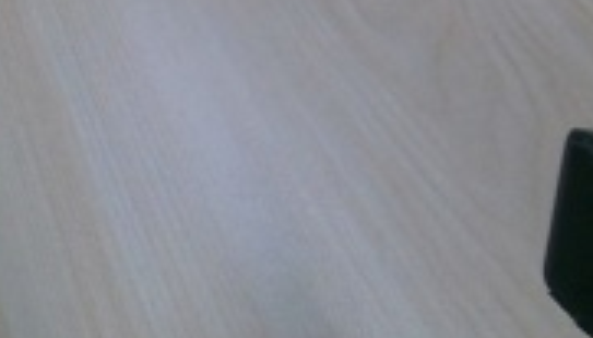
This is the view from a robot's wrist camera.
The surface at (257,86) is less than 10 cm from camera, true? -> No.
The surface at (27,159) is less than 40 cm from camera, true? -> Yes.
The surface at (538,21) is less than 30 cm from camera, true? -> Yes.
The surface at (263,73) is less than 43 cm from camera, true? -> Yes.
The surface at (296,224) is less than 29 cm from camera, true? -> Yes.
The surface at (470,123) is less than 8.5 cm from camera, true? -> No.
